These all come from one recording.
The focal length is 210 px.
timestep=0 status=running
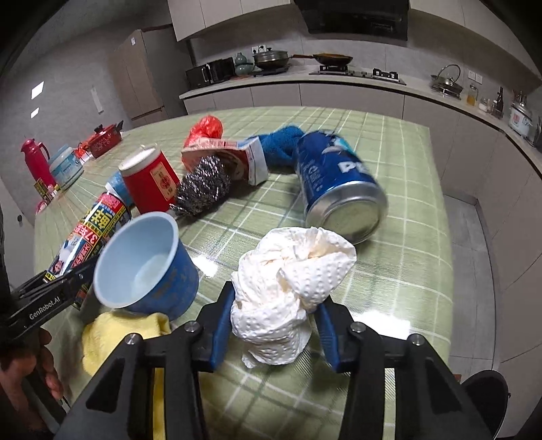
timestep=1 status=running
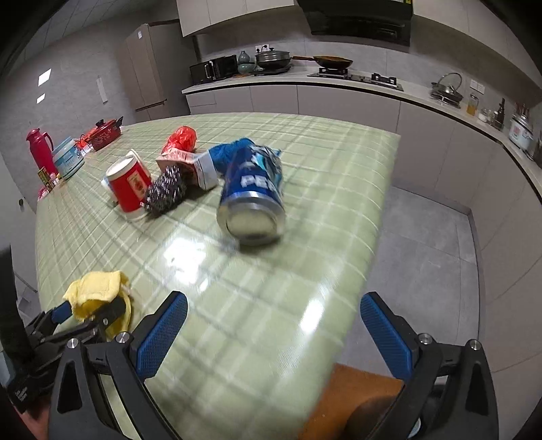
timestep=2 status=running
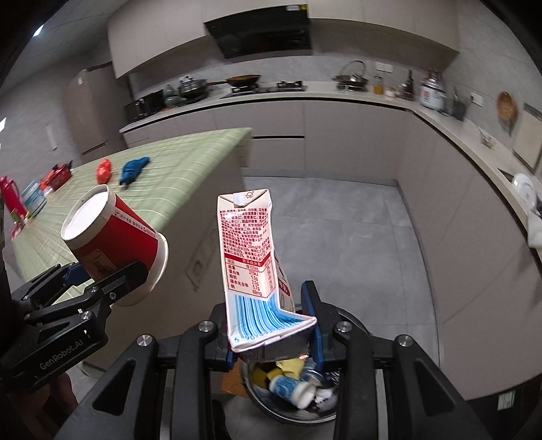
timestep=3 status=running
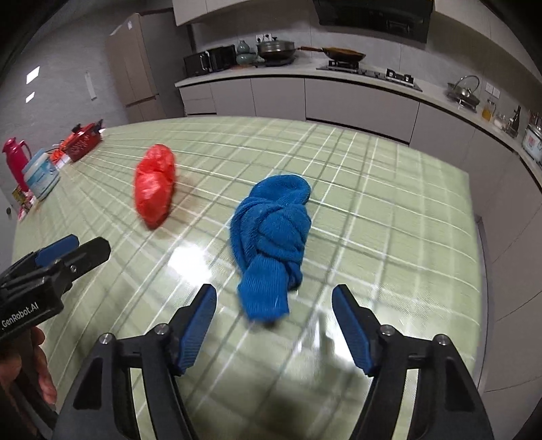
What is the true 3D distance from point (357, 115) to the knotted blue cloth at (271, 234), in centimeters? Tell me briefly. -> Straight line: 134.7 centimetres.
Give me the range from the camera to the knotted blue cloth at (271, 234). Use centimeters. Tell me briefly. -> 13.6 centimetres, roughly.
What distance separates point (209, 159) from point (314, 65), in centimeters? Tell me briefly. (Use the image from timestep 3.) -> Around 149.2 centimetres.
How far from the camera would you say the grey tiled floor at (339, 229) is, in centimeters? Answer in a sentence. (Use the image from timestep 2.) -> Its depth is about 136.2 centimetres.
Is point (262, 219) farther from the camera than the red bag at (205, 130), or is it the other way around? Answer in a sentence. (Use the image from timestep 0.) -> That's the red bag at (205, 130).
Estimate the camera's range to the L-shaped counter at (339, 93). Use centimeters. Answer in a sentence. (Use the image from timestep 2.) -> The depth is 123.3 centimetres.
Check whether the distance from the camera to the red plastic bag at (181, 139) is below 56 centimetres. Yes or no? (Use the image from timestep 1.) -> Yes
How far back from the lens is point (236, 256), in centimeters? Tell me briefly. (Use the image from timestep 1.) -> Close to 19.5 centimetres.
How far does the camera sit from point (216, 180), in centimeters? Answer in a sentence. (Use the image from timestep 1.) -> I'd estimate 26.9 centimetres.
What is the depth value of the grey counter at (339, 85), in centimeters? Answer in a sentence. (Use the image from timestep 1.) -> I'd say 111.0 centimetres.
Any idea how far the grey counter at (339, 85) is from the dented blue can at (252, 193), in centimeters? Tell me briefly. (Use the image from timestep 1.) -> Straight line: 144.3 centimetres.
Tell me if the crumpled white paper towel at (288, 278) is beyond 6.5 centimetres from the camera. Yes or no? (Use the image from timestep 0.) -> Yes
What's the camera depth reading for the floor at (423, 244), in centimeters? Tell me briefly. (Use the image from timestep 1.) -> 110.6 centimetres.
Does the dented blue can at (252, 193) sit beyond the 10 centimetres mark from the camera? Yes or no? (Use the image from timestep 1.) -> Yes
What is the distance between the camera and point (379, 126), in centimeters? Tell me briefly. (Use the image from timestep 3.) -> Maybe 108.7 centimetres.
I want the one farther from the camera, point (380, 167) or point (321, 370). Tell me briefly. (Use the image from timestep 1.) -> Point (380, 167), I'd say.
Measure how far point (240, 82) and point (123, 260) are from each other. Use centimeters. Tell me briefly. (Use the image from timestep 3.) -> Just about 159.6 centimetres.
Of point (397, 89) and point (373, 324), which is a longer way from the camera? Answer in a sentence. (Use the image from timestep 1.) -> Point (397, 89) is more distant.
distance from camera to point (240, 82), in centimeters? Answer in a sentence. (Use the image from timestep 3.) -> The camera is 125.8 centimetres from point (240, 82).
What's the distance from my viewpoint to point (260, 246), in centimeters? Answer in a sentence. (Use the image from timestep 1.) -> Point (260, 246) sits about 20.0 centimetres away.
